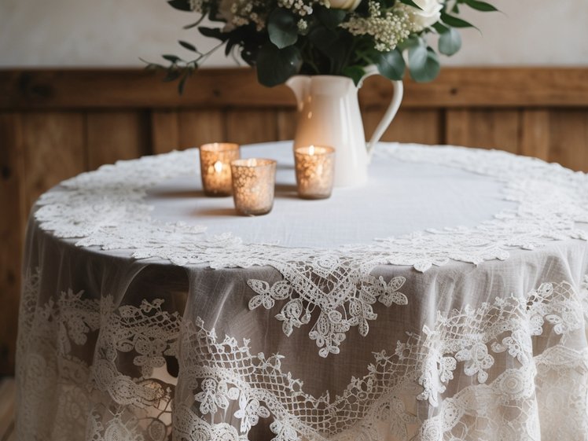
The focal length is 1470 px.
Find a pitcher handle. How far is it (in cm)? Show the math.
Pixel: (387, 115)
Edge pixels: (369, 156), (402, 82)
Span in the image = √((402 − 369)² + (156 − 82)²) = 81 px
Real span ≈ 14.1 cm
Depth = focal length × real span / span in the image = 1470 × 14.1 / 81 = 255.9 cm
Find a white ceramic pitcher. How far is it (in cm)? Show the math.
Pixel: (338, 123)
Edge pixels: (309, 77), (366, 178)
Span in the image = √((366 − 309)² + (178 − 77)²) = 116 px
Real span ≈ 19.8 cm
Depth = focal length × real span / span in the image = 1470 × 19.8 / 116 = 250.9 cm
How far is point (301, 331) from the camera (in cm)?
202.5
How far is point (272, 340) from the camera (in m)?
2.027
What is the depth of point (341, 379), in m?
2.030
